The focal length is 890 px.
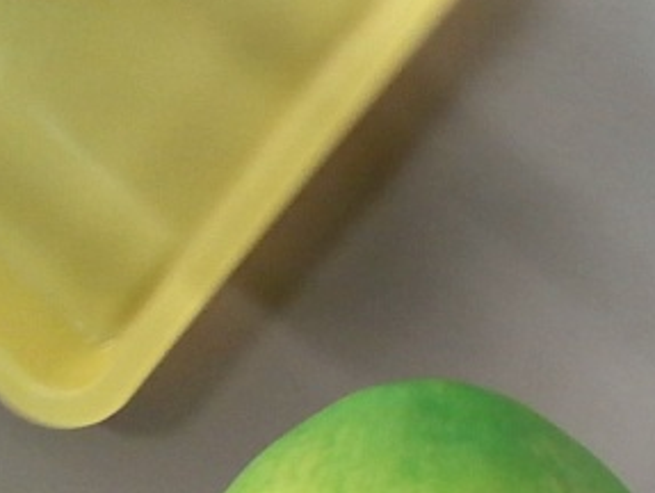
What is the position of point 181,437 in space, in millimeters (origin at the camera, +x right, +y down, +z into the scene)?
(-57, 76, 367)

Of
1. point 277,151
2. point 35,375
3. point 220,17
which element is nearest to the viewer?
point 277,151

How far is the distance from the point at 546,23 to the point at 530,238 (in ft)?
0.238

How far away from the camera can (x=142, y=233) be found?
0.351 metres

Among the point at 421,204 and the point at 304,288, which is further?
the point at 304,288

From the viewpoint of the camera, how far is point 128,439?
376 mm

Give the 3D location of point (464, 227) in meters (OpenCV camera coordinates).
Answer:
(0.048, -0.007, 0.307)

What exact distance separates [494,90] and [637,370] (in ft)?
0.358

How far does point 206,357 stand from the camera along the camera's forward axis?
14.00 inches

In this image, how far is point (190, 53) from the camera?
0.330 m

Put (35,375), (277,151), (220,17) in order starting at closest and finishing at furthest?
1. (277,151)
2. (220,17)
3. (35,375)

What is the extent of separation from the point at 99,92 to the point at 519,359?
18.4 cm

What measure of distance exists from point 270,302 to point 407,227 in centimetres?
6.2

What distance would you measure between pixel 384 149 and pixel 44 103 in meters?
0.135

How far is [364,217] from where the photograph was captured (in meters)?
0.320

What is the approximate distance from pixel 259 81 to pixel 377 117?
44 mm

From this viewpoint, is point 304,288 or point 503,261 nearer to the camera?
point 503,261

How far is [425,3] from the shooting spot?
0.266 metres

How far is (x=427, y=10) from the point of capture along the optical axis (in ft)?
0.872

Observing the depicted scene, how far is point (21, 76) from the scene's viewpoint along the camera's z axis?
1.177 feet

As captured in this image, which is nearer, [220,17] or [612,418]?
[612,418]

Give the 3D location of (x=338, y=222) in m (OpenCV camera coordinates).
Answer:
(0.005, -0.009, 0.324)

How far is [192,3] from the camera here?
0.326m
